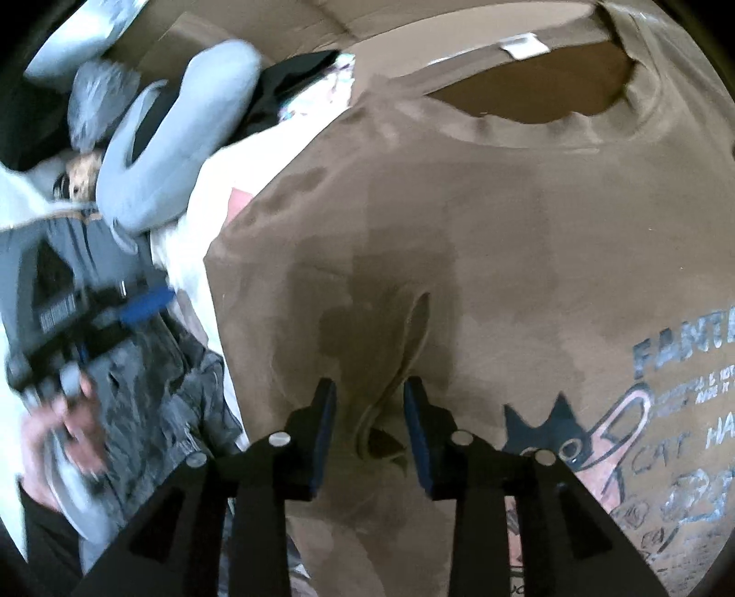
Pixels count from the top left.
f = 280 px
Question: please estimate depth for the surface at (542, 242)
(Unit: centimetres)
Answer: 10.3 cm

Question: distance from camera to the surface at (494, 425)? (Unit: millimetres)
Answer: 112 mm

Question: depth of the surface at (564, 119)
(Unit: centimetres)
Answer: 9.0 cm

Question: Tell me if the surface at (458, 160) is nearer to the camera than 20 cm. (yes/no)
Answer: yes

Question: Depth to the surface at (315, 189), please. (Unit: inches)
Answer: 6.8 in

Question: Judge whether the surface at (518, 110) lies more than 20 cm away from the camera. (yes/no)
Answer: no

